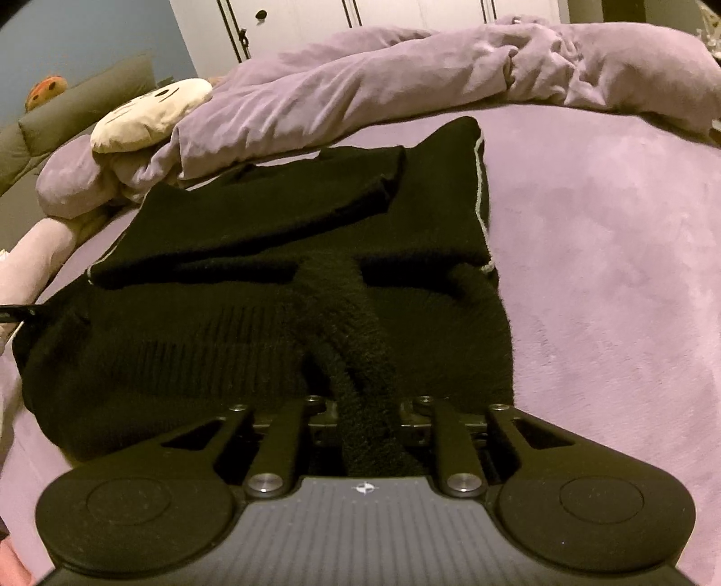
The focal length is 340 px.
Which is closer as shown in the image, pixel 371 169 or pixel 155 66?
pixel 371 169

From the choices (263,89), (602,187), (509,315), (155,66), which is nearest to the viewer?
(509,315)

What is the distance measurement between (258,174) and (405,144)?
8.38 inches

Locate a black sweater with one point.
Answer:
(252, 324)

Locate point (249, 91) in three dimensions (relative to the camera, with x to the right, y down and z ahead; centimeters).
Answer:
(-24.3, -44.9, 57.4)

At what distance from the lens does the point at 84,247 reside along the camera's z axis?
1.864 ft

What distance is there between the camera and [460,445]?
0.070 meters

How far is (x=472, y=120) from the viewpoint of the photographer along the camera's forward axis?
11.44 inches

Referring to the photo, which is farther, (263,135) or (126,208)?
(126,208)

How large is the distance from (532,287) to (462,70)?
43.7 cm

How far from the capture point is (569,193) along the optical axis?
10.08 inches

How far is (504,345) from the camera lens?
6.22 inches

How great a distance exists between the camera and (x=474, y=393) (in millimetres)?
146

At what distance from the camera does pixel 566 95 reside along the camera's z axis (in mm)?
413

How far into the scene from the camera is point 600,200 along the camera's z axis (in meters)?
0.239

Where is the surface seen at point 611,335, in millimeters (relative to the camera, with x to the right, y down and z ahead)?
(144, 17, 158)

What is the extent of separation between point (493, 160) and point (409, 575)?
37.8 cm

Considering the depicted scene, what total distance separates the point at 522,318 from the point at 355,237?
132mm
